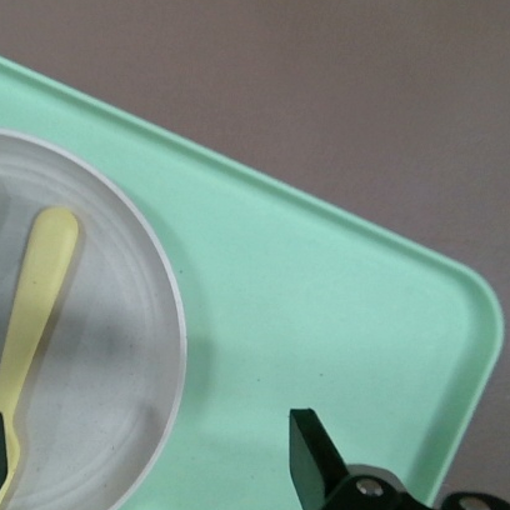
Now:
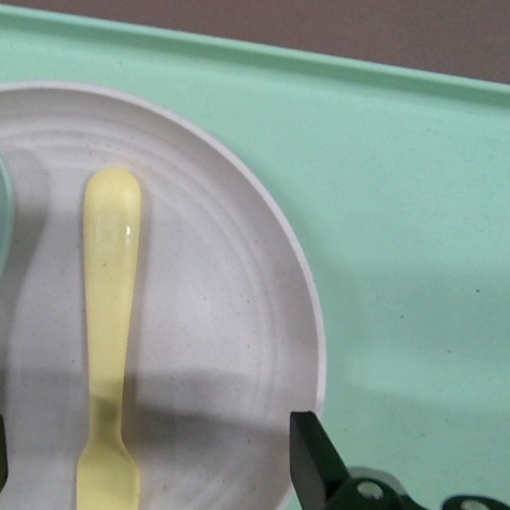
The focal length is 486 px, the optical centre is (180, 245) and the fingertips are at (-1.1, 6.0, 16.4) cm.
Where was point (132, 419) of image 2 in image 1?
[26, 408]
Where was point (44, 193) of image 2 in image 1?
[3, 212]
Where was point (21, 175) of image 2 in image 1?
out of view
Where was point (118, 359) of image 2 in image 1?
[26, 358]
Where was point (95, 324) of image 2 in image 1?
[15, 326]
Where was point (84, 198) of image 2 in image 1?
[33, 225]
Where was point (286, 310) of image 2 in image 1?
[165, 353]
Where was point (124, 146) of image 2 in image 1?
[74, 194]
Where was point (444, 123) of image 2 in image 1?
[326, 239]
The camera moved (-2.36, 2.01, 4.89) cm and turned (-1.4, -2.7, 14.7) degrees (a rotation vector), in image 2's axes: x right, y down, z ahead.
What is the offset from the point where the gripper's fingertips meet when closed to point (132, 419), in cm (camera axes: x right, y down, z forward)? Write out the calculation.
Match in image 1: (26, 408)
Lens distortion: small
With the camera's turn undone = (26, 408) rotated by (1.4, 2.7, -14.7) degrees = (95, 423)
Parallax in x = 95 - 132 = -37 px
Pixels from centre = 95 - 180 = -85 px
Depth = (focal length · move right - pixels from centre · move ahead) / parallax = (486 · (-2.36) - (-85) · 4.89) / (-37) = (-1146.96 - (-415.65)) / (-37) = -731.31 / (-37) = 19.8 cm
Right of the camera = (x - centre x) · depth / focal length = (132 - 180) · 19.8 / 486 = -2.0 cm
Down from the camera = (y - centre y) · depth / focal length = (419 - 245) · 19.8 / 486 = 7.1 cm
From the fingertips = (right, down, depth) - fingertips = (-2.0, 7.1, 19.8) - (-1.1, 6.0, 16.4) = (-0.9, 1.1, 3.4) cm
Would the fingertips close on that exact spot? no
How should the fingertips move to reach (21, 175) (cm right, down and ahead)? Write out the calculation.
Match in image 1: out of view, so can't triangulate
Estimated depth ≈ 18.3 cm
Right of the camera = (x - centre x) · depth / focal length = (21 - 180) · 18.3 / 486 = -6.0 cm
Down from the camera = (y - centre y) · depth / focal length = (175 - 245) · 18.3 / 486 = -2.6 cm
From the fingertips = (right, down, depth) - fingertips = (-6.0, -2.6, 18.3) - (-1.1, 6.0, 16.4) = (-4.9, -8.6, 1.9) cm
Would the fingertips close on that exact spot? no
